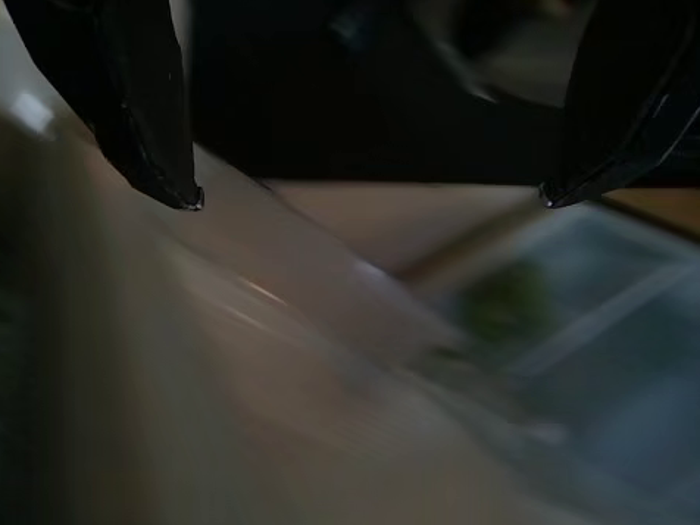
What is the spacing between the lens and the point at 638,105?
0.280ft

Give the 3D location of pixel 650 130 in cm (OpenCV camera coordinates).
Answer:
(4.3, -1.9, 8.7)

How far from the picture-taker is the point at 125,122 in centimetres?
8.1

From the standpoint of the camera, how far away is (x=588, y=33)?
0.099 metres

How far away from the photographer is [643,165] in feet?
0.310

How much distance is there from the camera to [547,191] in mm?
121

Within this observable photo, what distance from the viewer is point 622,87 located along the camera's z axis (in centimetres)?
8.9

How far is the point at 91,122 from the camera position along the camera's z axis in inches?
3.17

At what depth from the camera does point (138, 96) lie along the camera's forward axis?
0.262 ft

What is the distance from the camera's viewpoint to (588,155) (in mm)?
101
